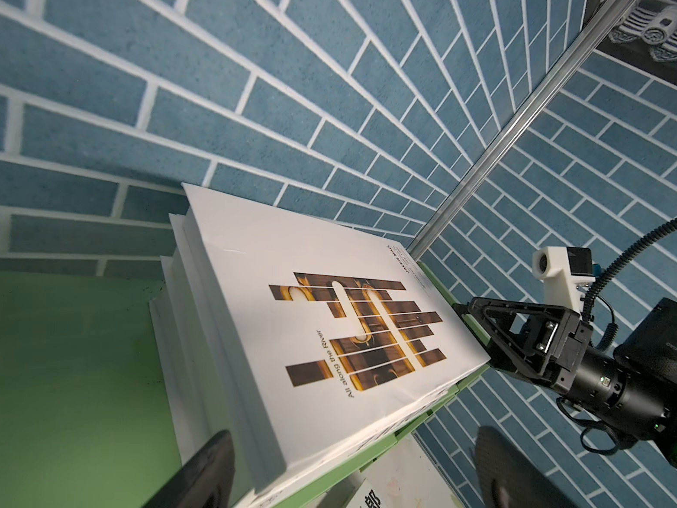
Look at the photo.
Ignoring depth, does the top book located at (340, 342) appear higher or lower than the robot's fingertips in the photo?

higher

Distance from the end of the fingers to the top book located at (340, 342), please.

8.6 cm

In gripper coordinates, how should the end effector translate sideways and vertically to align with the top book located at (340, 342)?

left by 0.6 cm, down by 2.8 cm

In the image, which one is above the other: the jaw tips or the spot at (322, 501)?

the jaw tips

